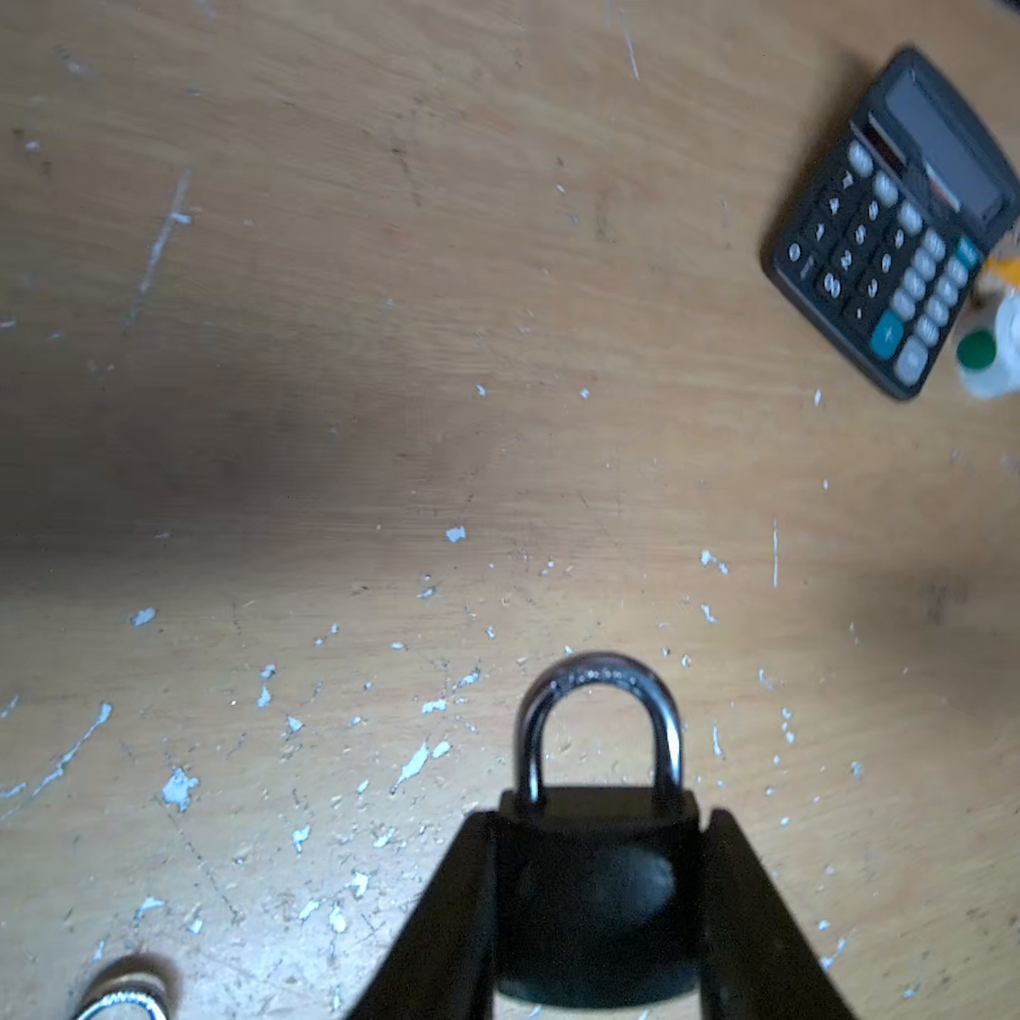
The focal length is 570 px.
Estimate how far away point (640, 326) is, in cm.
27.3
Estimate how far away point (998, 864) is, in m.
0.330
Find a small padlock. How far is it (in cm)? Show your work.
Location: (594, 847)
Edges: (496, 828), (700, 832)
Span in pixels = √((700 - 496)² + (832 - 828)²) = 204 px
Actual span ≈ 3.0 cm
Distance from the camera = focal length × actual span / span in pixels = 570 × 3.0 / 204 = 8.4 cm
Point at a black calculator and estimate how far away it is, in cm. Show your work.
Location: (911, 203)
Edges: (829, 339), (975, 115)
Span in pixels = √((975 - 829)² + (339 - 115)²) = 267 px
Actual span ≈ 14.9 cm
Distance from the camera = focal length × actual span / span in pixels = 570 × 14.9 / 267 = 31.8 cm
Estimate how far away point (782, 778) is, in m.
0.277
